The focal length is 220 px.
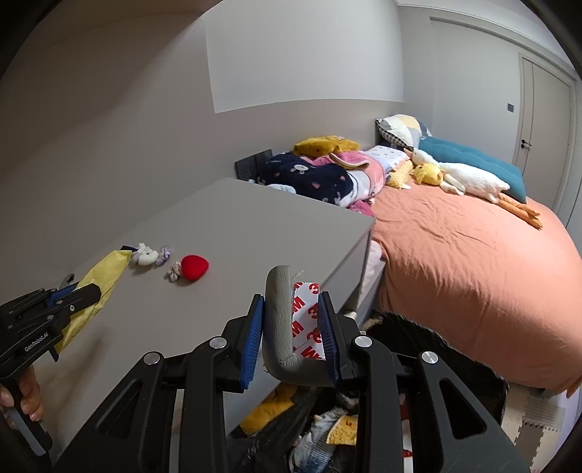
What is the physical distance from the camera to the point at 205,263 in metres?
0.338

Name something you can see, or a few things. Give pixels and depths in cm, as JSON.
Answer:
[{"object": "red-printed white backing", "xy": [305, 321], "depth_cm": 11.5}]

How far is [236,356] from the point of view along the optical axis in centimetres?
7.0

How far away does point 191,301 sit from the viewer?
0.295 meters

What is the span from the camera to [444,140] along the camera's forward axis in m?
1.471

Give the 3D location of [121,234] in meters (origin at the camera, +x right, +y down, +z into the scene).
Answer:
(-0.453, -0.027, 0.464)

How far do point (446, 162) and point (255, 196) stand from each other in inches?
60.64

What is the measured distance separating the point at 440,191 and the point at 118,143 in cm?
151.1

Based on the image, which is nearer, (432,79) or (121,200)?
(121,200)

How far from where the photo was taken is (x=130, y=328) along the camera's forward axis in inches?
9.96

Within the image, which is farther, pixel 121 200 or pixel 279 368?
pixel 121 200

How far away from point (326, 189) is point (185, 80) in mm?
513

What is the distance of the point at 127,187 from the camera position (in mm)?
437

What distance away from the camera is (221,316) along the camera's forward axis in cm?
27.5

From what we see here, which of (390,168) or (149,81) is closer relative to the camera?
(149,81)

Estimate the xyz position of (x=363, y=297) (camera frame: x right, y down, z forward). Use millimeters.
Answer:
(226, 167, 665)

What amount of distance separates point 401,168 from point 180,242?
136.0cm

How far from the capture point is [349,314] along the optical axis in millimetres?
599
